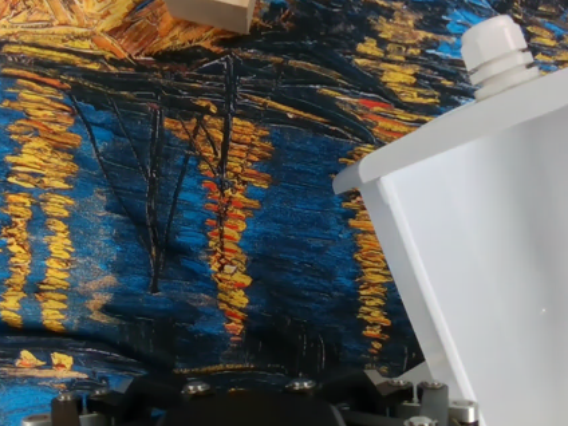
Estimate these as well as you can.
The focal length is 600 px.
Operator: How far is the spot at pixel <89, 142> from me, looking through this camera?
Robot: Approximately 17.5 in.
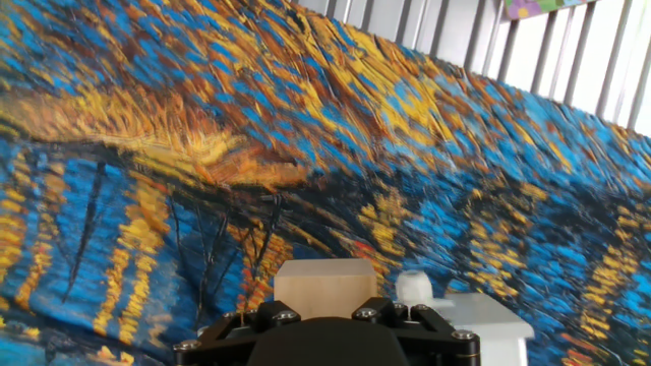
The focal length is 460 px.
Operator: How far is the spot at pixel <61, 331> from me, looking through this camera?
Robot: Approximately 21.0 in.
